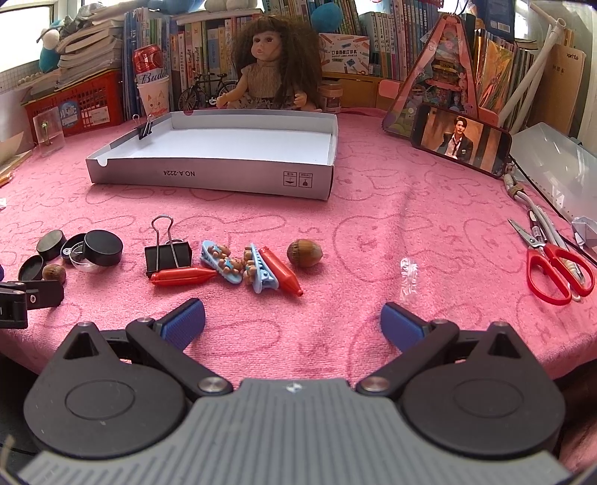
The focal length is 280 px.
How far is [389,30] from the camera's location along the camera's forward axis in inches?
19.17

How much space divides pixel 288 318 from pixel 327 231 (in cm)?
9.0

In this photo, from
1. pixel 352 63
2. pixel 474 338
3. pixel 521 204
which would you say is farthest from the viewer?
pixel 352 63

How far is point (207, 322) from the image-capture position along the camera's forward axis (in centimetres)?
15.2

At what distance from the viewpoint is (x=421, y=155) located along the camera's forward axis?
0.39 metres

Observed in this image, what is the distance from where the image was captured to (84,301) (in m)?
0.15

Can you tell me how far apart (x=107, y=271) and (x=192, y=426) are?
18.4cm

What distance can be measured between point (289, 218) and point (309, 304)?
9.3 centimetres

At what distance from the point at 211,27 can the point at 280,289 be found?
659 mm

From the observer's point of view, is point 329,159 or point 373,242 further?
point 329,159

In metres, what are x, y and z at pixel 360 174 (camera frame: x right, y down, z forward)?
(0.076, -0.074, 0.313)

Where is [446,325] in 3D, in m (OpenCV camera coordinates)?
(0.051, 0.030, 0.082)

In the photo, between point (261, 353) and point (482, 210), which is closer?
point (261, 353)

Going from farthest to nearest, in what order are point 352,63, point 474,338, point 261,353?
point 352,63
point 261,353
point 474,338

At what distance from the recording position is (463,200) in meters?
0.28

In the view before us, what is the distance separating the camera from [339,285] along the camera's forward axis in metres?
0.18

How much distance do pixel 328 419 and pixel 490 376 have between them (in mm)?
42

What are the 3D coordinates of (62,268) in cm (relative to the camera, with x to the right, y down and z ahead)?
(-18.4, 2.4, 16.2)

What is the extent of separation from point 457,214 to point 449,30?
32.1 cm

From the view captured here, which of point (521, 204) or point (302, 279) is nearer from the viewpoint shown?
point (302, 279)

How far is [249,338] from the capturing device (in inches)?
5.73

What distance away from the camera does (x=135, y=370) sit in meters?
0.06

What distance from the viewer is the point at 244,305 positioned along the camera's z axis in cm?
16.3
